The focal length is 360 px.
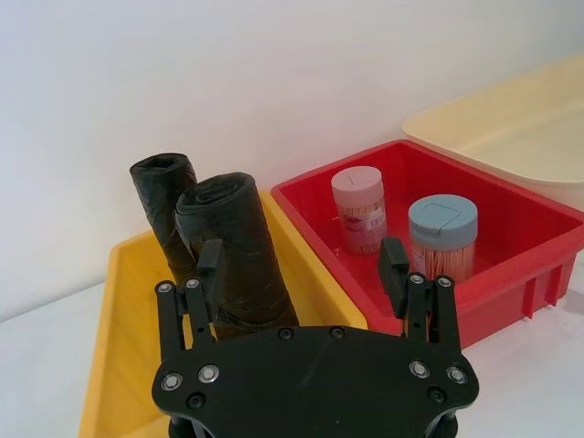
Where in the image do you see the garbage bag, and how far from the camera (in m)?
(236, 245), 0.230 m

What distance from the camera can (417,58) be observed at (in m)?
0.517

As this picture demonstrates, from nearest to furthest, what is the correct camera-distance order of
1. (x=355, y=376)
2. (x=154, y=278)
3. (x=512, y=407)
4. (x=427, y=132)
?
(x=355, y=376)
(x=512, y=407)
(x=154, y=278)
(x=427, y=132)

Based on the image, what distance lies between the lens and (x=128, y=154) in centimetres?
41.5

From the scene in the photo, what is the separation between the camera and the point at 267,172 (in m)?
0.480

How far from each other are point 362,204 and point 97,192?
1.024ft

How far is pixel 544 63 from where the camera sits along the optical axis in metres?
0.596

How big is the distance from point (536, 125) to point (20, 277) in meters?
0.791

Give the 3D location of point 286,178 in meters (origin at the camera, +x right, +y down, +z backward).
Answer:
(-0.007, -0.058, -0.495)

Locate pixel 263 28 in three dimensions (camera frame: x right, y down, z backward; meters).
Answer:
(-0.032, -0.222, -0.414)

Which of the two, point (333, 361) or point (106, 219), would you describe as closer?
point (333, 361)

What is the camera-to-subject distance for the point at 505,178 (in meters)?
0.334

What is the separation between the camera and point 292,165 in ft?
1.616

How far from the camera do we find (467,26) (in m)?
0.517

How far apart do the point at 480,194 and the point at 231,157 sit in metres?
0.284

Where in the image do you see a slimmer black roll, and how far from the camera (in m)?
(161,195), 0.299 m

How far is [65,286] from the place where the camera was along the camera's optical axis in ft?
1.556

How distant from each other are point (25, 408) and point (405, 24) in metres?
0.628
